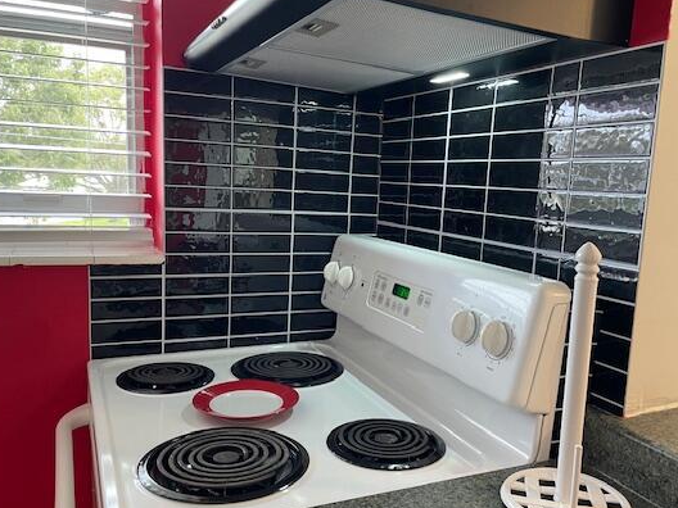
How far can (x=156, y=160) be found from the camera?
1349 millimetres

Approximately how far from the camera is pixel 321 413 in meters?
1.04

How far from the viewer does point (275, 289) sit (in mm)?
1386

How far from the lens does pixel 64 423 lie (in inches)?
45.5

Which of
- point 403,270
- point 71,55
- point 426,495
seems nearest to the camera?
point 426,495

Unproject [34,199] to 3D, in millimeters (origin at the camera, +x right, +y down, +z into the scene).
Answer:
(-653, -116, 1310)

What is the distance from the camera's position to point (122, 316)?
1.27 m

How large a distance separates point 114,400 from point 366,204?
716 mm

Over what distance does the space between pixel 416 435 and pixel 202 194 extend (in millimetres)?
687

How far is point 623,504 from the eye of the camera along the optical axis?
2.37ft

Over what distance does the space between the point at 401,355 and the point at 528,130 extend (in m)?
0.47

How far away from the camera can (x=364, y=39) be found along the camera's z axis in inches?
35.8

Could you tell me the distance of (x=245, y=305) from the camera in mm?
1361

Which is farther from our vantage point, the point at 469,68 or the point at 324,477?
the point at 469,68

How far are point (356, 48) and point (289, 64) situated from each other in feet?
0.66

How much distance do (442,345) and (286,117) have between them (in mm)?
651

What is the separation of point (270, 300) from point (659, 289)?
82cm

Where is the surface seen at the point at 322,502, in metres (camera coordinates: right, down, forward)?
(-0.02, 0.31, 0.75)

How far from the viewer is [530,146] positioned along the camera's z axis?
1.01 m

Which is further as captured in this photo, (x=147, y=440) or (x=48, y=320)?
(x=48, y=320)

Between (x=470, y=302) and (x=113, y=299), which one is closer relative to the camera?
(x=470, y=302)

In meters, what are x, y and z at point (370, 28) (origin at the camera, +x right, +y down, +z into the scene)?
(0.04, -0.31, 0.85)

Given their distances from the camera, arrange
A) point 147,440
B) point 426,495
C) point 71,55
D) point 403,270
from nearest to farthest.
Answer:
1. point 426,495
2. point 147,440
3. point 403,270
4. point 71,55
